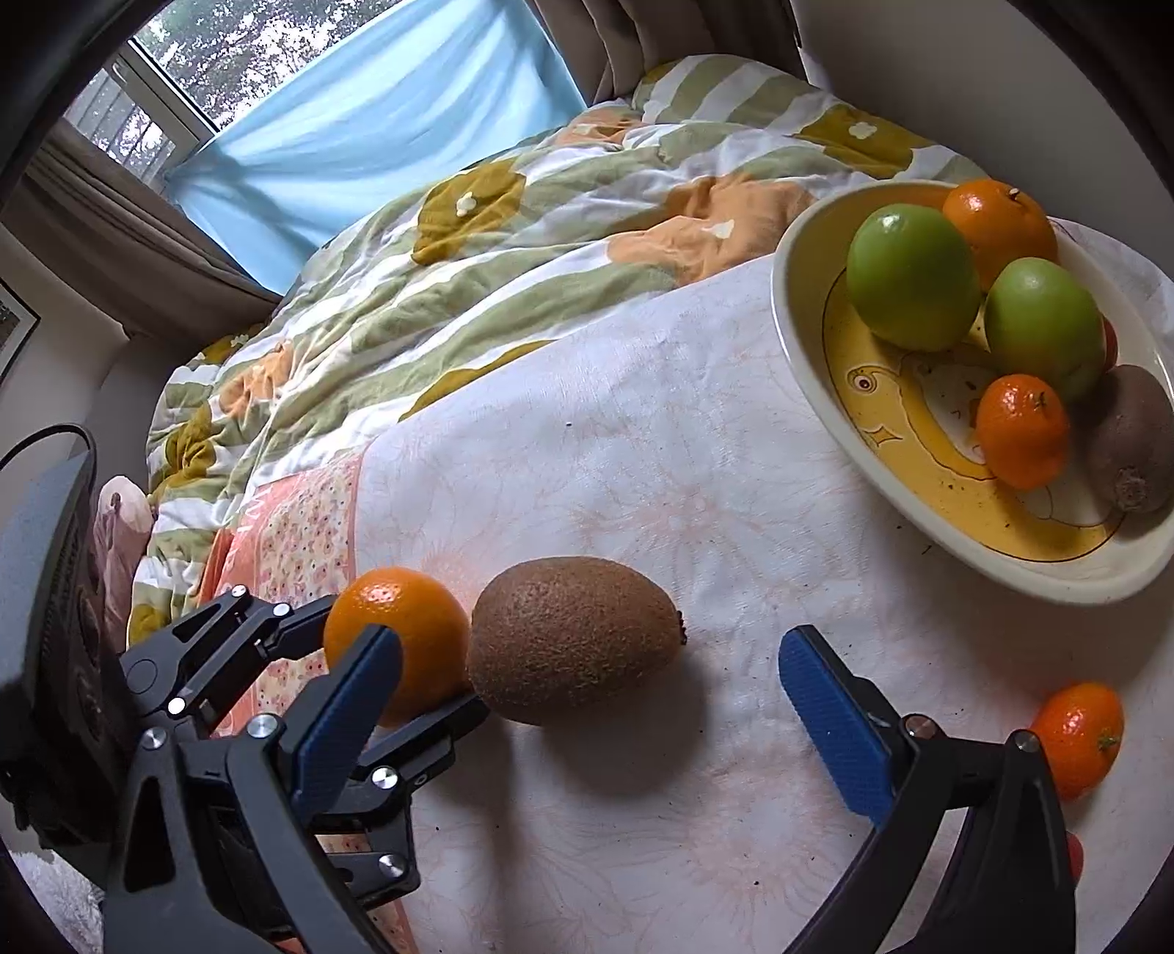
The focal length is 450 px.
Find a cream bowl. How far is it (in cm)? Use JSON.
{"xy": [807, 352], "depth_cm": 12.3}
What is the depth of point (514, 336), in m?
0.498
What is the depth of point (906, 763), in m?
0.055
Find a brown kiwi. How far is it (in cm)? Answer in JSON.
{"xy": [576, 638], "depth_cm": 10.8}
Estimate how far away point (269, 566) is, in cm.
23.6
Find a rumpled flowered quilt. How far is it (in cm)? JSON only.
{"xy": [440, 293], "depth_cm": 58.5}
